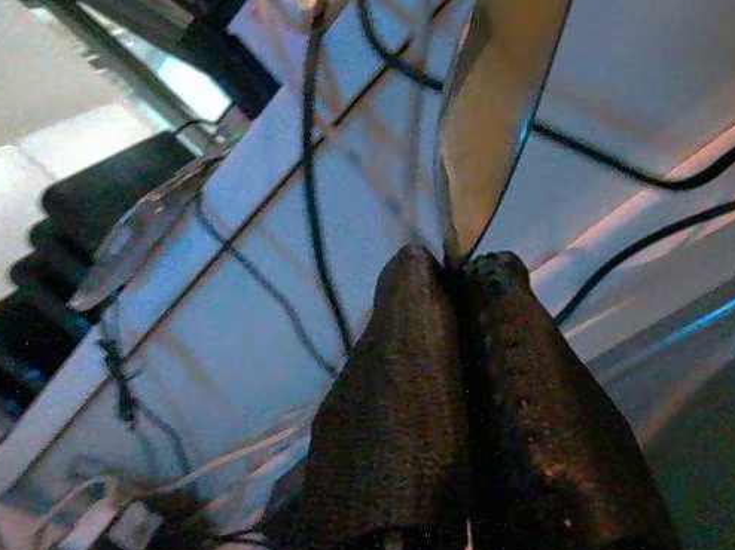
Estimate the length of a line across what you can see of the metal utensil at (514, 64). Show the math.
Actual size: about 1.4 cm
Opposite edges: (462, 48), (546, 74)
Size in the image = sqrt((546 - 462)^2 + (74 - 48)^2) = 88 px
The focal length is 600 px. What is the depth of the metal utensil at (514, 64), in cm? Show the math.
Depth = focal length * actual size / size in the image = 600 * 1.4 / 88 = 9.5 cm
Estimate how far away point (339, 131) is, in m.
0.347
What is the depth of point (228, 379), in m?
0.479
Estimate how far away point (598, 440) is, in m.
0.062
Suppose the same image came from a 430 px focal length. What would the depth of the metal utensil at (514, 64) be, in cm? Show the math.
Depth = focal length * actual size / size in the image = 430 * 1.4 / 88 = 6.8 cm
